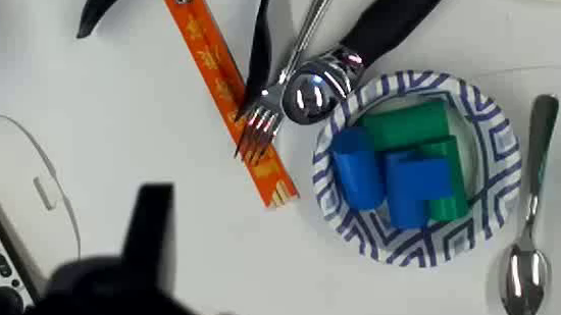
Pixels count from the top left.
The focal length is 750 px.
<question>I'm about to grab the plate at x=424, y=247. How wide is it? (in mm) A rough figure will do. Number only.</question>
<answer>150</answer>
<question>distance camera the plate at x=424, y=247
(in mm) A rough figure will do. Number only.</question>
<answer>561</answer>
